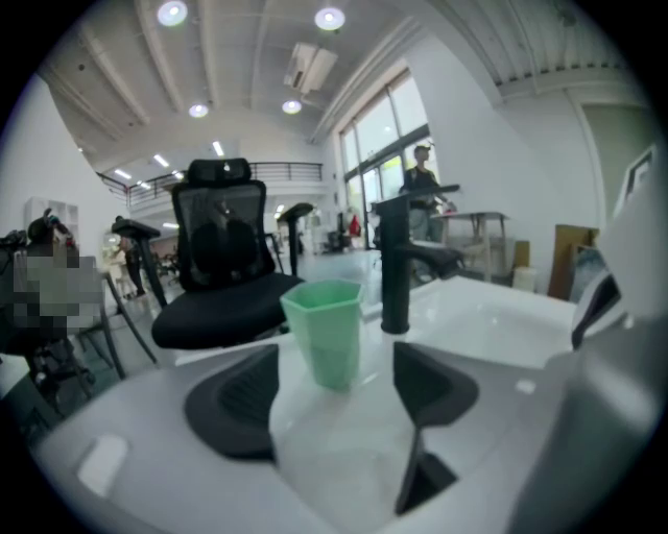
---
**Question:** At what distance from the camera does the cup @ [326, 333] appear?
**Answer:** 0.11 m

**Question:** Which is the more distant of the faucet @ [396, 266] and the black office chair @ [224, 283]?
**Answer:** The black office chair

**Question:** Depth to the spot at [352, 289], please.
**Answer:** 0.13 m

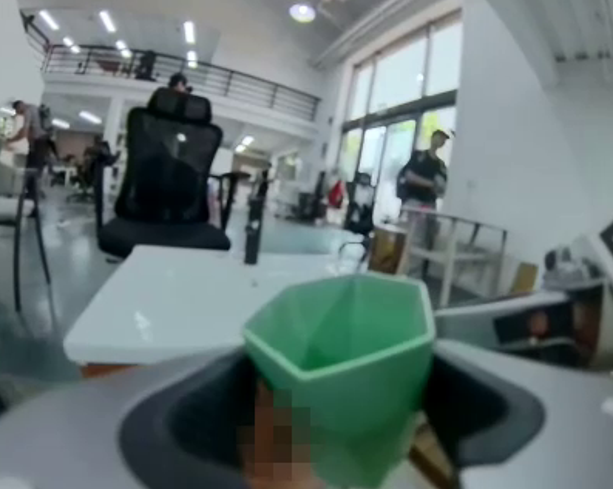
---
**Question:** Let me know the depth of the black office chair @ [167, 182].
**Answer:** 1.09 m

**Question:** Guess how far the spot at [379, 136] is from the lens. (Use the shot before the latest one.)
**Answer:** 3.30 m

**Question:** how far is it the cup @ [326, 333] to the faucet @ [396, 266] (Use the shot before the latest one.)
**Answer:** 0.11 m

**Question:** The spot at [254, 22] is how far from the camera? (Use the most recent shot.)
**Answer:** 4.57 m

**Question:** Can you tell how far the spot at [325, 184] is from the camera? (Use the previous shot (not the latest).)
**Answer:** 5.68 m

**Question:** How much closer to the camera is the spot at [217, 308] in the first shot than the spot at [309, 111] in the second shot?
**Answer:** 5.50 m

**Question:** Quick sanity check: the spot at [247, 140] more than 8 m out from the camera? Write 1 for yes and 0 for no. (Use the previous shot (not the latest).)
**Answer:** 0

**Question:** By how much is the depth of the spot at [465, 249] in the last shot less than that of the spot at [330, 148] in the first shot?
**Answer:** 2.81 m

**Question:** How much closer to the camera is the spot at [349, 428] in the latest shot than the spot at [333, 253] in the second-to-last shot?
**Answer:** 4.86 m

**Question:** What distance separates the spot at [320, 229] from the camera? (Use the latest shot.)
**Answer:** 4.89 m

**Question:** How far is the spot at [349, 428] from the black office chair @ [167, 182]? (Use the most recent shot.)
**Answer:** 1.30 m

